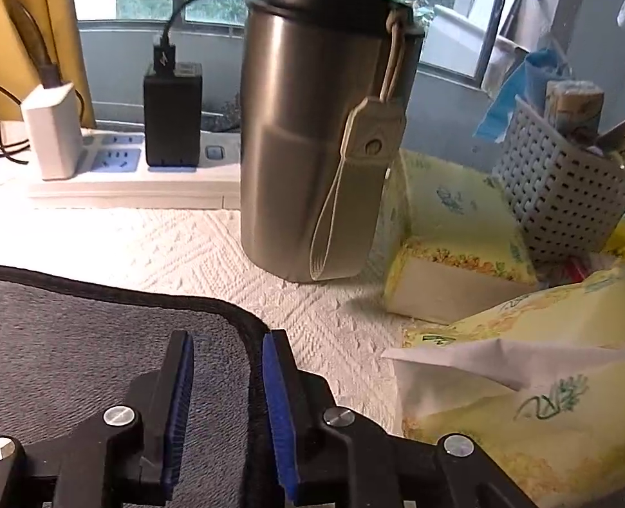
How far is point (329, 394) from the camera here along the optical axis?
94 mm

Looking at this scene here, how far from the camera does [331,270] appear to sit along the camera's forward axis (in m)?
0.213

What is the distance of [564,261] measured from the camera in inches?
10.63

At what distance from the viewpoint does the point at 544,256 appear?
268 mm

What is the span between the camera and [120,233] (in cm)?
23.7

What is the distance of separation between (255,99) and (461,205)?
0.483 ft

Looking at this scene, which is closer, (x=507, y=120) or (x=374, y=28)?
(x=374, y=28)

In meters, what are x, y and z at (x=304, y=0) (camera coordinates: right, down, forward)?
(0.002, -0.101, 0.138)

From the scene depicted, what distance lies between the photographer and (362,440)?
7.6 cm

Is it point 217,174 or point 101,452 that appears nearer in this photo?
point 101,452

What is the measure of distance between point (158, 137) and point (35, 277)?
0.121 m

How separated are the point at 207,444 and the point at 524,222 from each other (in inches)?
10.04

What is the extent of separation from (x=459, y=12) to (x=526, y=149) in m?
2.116

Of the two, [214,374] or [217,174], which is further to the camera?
[217,174]

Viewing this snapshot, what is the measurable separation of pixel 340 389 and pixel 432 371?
0.074 meters

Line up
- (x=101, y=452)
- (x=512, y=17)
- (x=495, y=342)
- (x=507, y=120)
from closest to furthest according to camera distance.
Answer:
(x=101, y=452) → (x=495, y=342) → (x=507, y=120) → (x=512, y=17)

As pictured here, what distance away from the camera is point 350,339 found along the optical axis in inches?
8.58

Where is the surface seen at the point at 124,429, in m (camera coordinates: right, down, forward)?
(-0.036, 0.037, 0.068)

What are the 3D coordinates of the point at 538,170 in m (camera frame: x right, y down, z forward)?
(0.166, -0.055, 0.248)

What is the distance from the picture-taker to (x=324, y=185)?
18.8cm

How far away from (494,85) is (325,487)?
6.928ft

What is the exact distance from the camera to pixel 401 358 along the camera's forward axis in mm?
124

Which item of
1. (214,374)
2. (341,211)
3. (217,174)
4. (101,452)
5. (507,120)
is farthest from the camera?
(507,120)
